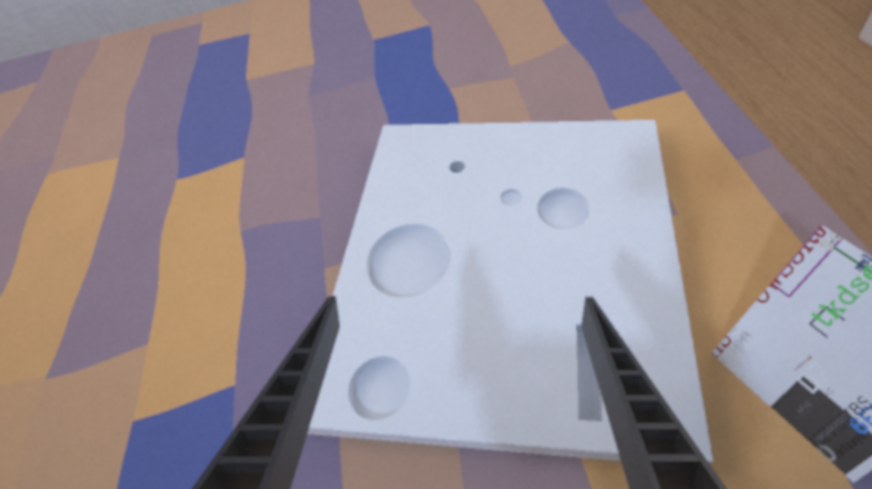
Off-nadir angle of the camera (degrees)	35
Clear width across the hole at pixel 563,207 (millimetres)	32
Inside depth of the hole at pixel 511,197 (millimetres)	4
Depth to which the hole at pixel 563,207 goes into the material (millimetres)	7
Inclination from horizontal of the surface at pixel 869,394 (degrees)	62
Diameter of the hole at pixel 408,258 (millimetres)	52
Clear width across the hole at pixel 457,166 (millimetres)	11
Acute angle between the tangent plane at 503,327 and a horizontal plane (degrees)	0
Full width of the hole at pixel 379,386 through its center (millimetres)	32
